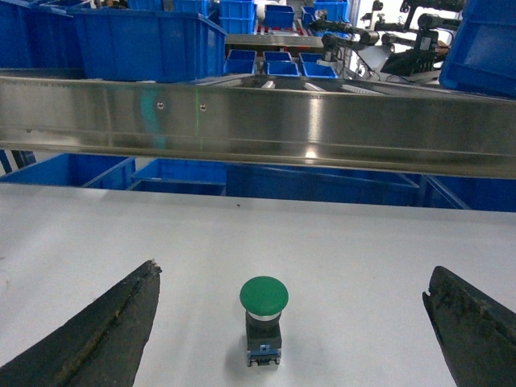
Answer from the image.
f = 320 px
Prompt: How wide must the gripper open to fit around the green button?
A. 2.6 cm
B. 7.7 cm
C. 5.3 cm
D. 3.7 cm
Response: D

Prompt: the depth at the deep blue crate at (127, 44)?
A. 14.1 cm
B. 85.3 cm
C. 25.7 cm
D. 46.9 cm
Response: B

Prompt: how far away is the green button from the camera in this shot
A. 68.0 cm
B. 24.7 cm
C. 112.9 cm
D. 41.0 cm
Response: B

